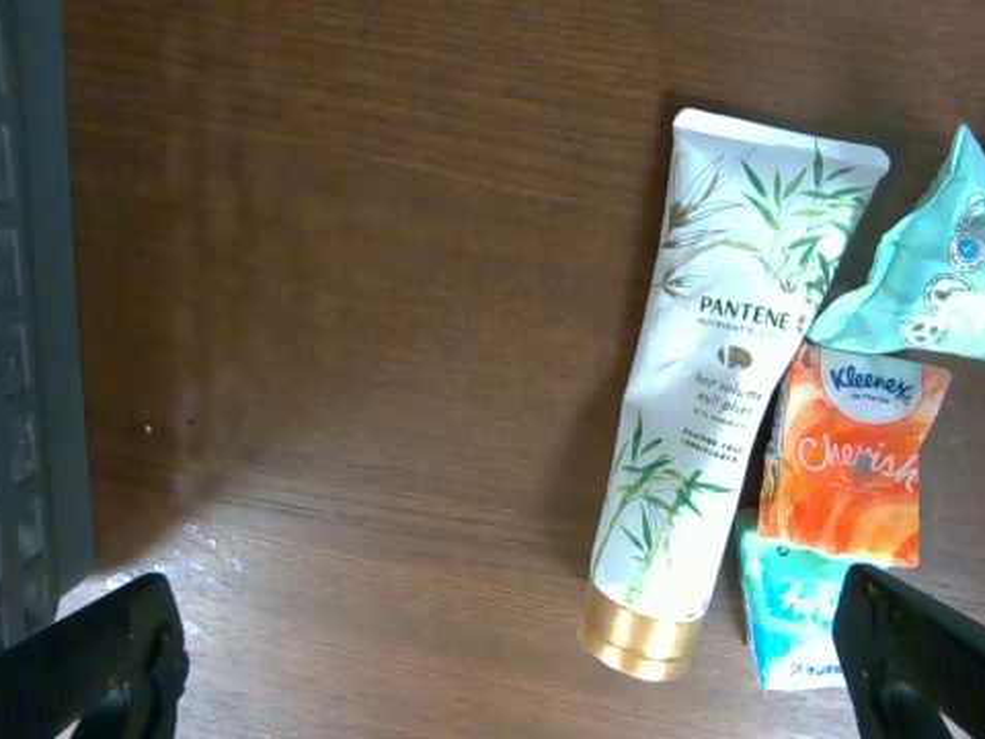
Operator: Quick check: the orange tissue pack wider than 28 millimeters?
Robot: Yep
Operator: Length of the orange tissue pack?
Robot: Around 72 millimeters
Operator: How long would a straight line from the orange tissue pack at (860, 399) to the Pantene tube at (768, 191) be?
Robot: Around 81 millimeters
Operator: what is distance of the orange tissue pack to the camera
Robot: Around 239 millimeters
